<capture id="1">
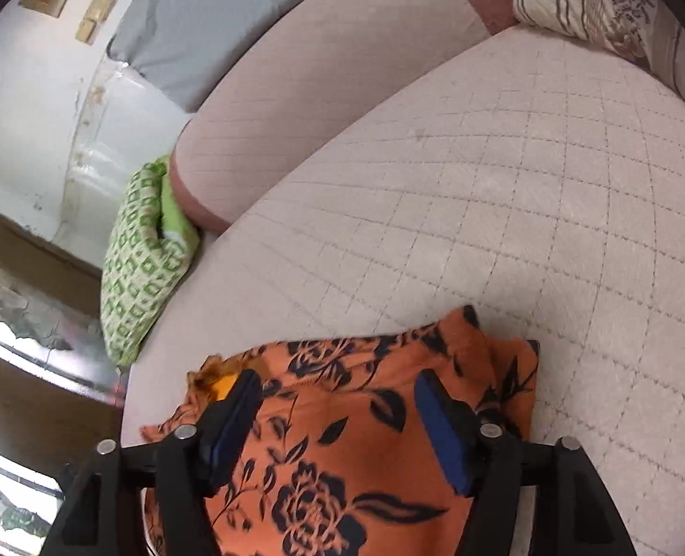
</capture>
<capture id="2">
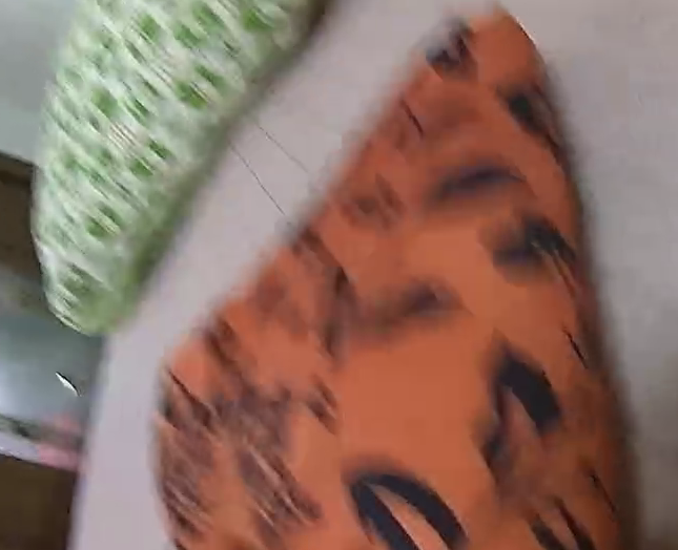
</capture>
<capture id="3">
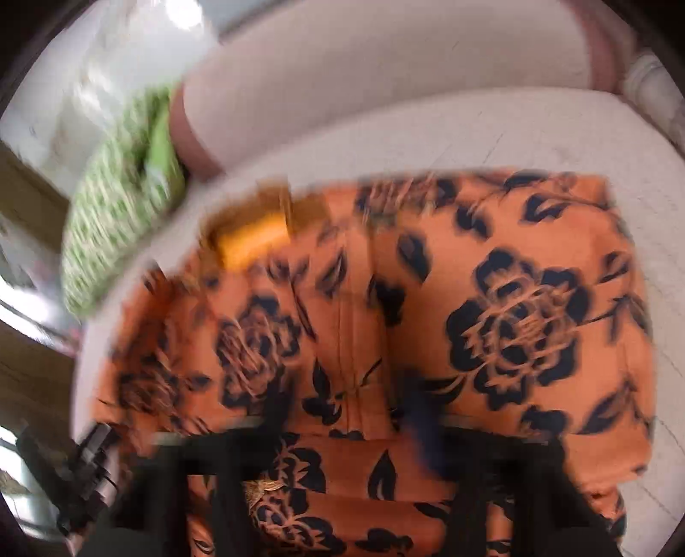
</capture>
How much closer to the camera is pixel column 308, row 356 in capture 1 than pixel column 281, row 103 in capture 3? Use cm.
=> 7.1 cm
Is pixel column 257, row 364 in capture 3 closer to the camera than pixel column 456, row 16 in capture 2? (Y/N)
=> Y
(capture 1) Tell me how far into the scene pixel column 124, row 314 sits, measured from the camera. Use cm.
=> 57.9 cm
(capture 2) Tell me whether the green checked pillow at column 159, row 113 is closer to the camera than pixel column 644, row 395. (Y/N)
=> N
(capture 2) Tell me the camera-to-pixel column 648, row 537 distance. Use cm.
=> 12.8 cm
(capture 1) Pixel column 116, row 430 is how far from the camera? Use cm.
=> 85.9 cm
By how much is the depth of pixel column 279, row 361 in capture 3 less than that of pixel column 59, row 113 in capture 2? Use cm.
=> 50.2 cm
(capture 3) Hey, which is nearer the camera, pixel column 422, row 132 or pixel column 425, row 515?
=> pixel column 425, row 515
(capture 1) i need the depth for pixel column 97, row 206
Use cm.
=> 85.1 cm
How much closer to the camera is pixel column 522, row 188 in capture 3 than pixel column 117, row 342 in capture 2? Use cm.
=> 67.7 cm
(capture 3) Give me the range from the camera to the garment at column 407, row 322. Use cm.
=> 12.8 cm
